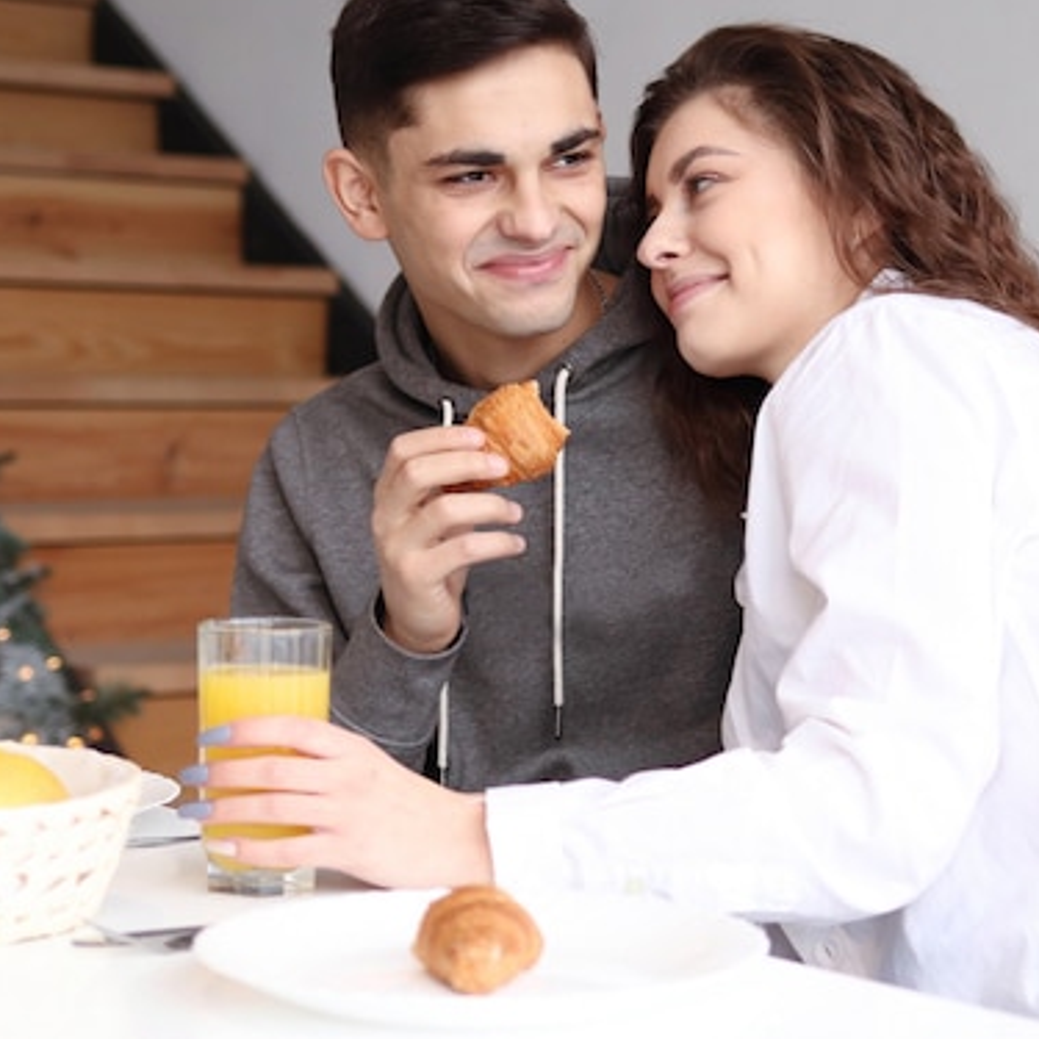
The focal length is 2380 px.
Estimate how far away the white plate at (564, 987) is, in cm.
110.5
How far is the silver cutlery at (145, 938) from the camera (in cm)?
119.4
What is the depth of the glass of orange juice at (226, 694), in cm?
133.8
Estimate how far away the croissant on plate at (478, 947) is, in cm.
104.2
